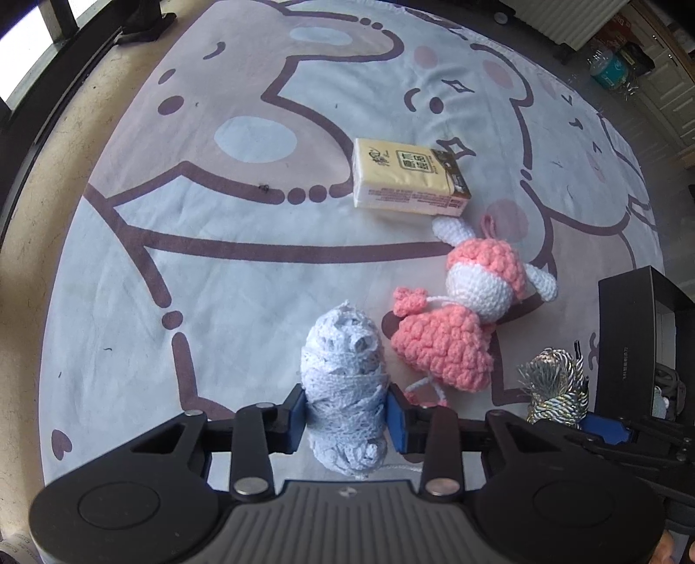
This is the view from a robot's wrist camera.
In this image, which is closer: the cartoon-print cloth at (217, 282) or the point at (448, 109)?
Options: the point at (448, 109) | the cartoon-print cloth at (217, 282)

the cartoon-print cloth at (217, 282)

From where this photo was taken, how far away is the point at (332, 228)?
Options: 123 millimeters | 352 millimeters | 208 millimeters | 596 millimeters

208 millimeters

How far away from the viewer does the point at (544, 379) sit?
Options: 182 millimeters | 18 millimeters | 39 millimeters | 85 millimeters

182 millimeters

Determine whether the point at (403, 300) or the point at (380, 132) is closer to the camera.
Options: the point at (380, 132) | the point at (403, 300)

the point at (403, 300)

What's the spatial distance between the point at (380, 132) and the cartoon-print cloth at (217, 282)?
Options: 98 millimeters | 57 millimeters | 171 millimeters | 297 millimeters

171 millimeters

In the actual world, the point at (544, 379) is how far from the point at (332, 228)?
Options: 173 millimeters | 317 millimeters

173 millimeters

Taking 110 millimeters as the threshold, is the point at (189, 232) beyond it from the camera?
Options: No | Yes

Yes

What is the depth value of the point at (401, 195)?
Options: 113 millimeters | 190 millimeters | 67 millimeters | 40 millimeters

190 millimeters

